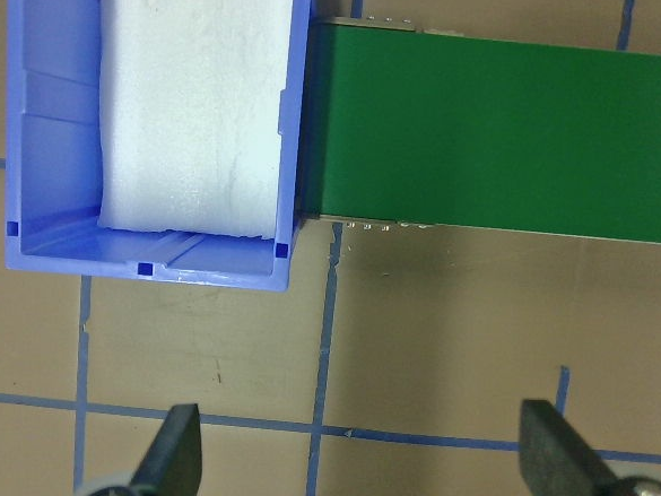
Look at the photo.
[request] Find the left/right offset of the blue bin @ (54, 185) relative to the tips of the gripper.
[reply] Should be 216 mm left.
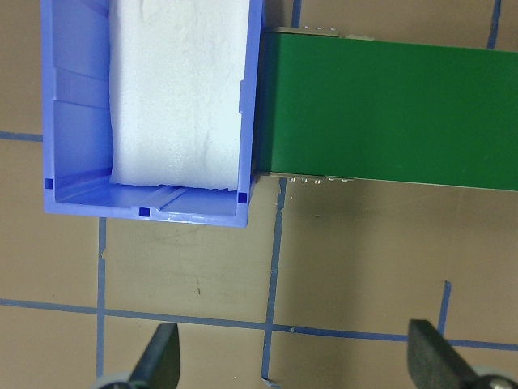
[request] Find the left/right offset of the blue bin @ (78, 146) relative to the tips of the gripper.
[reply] Should be 210 mm left.
